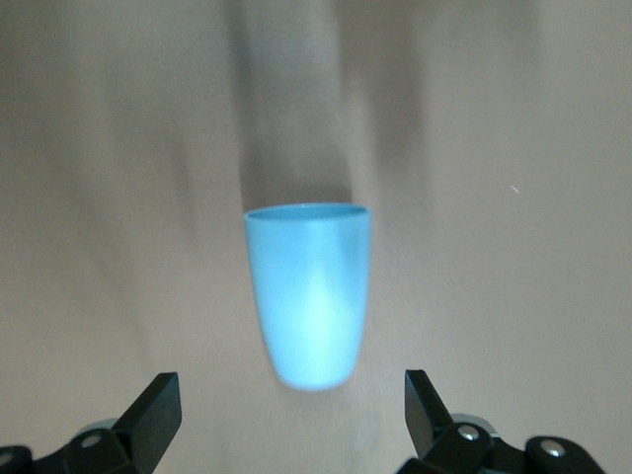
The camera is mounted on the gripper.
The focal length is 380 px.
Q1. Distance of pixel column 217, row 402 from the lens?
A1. around 29.4 centimeters

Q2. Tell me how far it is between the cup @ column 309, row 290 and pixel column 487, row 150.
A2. around 16.4 centimeters

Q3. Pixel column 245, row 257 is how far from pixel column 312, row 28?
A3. around 16.5 centimeters

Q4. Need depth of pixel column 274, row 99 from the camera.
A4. around 26.5 centimeters

